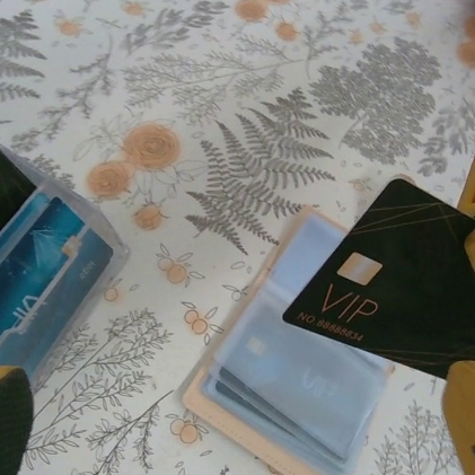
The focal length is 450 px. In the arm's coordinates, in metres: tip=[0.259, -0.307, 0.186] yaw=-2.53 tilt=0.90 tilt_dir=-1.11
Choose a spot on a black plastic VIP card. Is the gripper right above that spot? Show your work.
Black plastic VIP card: at (401, 289)
Where the gripper would land: (182, 416)
Gap right in the picture ≈ 0.055 m
Gap up in the picture ≈ 0.029 m
Picture right, in the arm's axes = (cos(yaw), sin(yaw)) = (cos(-2.53), sin(-2.53)) = (-0.819, -0.574)
Picture up, in the arm's axes = (-sin(yaw), cos(yaw)) = (0.574, -0.819)
Move = gap right × picture right + gap up × picture up = 0.055 × (-0.819, -0.574) + 0.029 × (0.574, -0.819) = (-0.028, -0.055) m
Target = tip + move = (0.259, -0.307) + (-0.028, -0.055) = (0.231, -0.362) m
Length of the move = √((-0.028)² + (-0.055)²) = 0.062 m
Lined up (within 0.02 m)? 0.062 ≥ 0.02, so no
